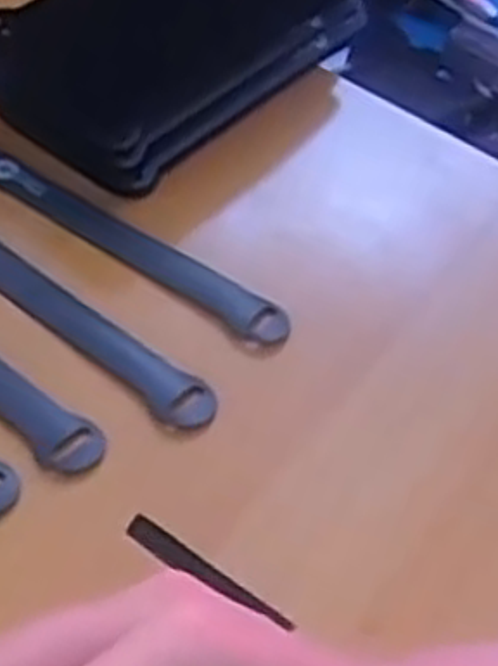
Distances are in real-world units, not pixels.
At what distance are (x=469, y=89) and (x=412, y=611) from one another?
16.58 inches

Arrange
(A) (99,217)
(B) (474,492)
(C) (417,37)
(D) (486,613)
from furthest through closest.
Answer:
(C) (417,37)
(A) (99,217)
(B) (474,492)
(D) (486,613)

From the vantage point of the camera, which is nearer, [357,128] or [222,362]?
[222,362]

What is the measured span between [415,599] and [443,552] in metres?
0.026

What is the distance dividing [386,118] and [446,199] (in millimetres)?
55

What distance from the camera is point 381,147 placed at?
62.5 cm

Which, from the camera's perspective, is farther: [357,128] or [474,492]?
[357,128]

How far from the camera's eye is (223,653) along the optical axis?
0.261 meters

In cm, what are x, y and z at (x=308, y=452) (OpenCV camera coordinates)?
(2.5, 4.9, 48.6)

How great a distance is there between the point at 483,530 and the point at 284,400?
9.7cm

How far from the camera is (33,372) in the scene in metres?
0.483

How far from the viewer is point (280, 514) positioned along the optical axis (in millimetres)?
458

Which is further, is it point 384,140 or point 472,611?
point 384,140

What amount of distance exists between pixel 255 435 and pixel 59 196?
0.155m

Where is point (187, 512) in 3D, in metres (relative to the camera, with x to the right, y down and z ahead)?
(-0.023, 0.067, 0.449)

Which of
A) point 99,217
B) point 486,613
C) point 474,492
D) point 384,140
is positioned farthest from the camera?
point 384,140

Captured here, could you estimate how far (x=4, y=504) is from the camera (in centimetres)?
44.4

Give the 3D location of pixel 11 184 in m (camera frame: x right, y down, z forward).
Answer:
(-0.113, -0.071, 0.558)

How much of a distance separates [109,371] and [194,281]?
0.208 feet

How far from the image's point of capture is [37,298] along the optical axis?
1.685 feet

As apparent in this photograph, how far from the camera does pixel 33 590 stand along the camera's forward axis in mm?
424

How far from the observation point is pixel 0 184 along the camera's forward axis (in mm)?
559

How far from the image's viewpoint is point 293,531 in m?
0.455
